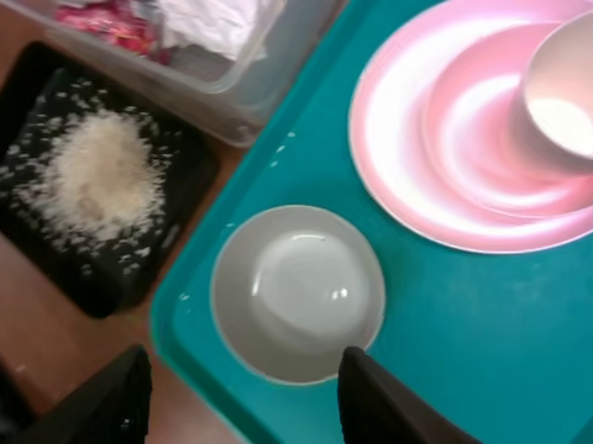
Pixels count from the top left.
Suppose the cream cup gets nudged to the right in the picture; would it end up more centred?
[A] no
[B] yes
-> [A] no
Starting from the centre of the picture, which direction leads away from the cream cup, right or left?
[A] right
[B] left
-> [B] left
